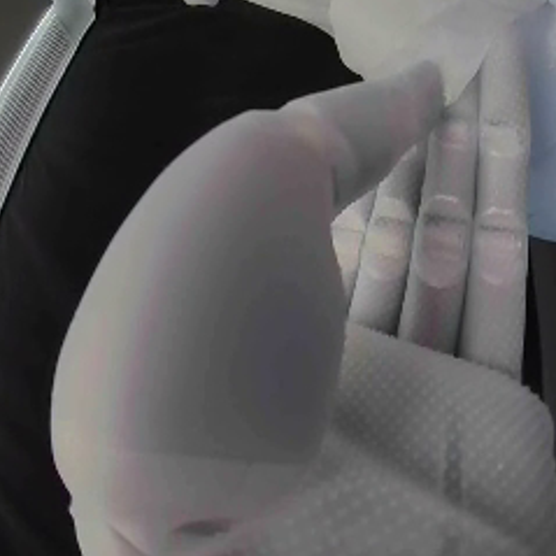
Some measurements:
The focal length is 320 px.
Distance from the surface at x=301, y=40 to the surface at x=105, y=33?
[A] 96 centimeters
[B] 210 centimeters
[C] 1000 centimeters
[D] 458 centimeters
A
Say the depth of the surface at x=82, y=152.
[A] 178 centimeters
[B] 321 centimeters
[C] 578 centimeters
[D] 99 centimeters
D
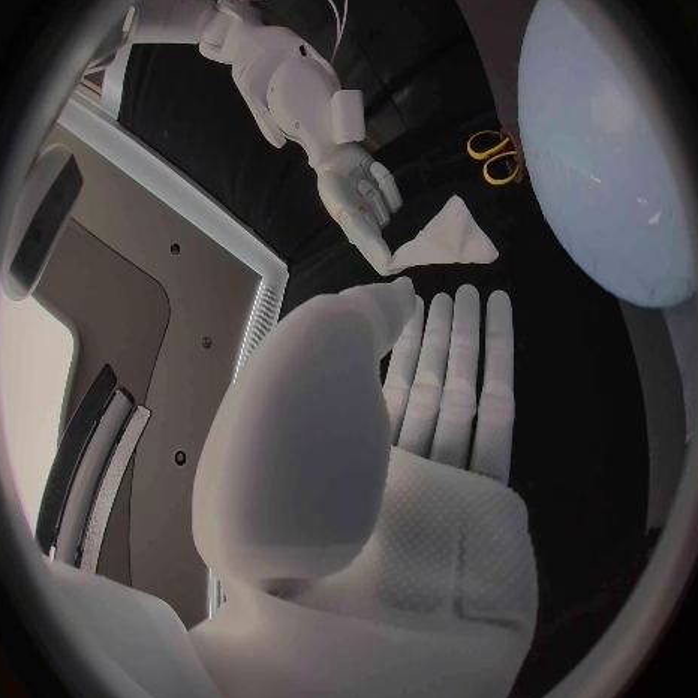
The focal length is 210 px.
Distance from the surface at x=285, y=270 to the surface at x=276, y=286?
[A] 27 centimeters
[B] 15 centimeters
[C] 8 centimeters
B
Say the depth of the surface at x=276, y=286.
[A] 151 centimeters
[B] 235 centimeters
A
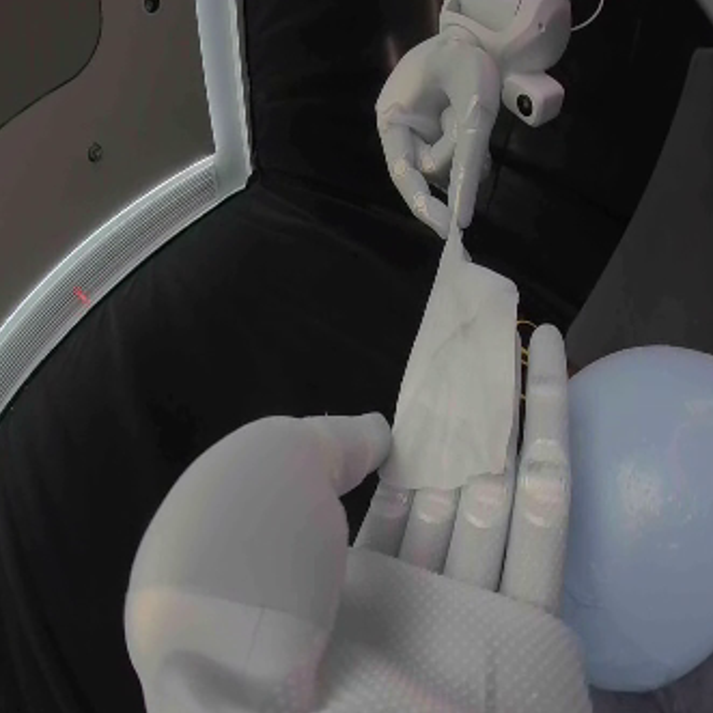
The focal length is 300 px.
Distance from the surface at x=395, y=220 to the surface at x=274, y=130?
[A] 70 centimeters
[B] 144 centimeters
A
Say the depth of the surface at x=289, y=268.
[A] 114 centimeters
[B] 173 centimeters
A
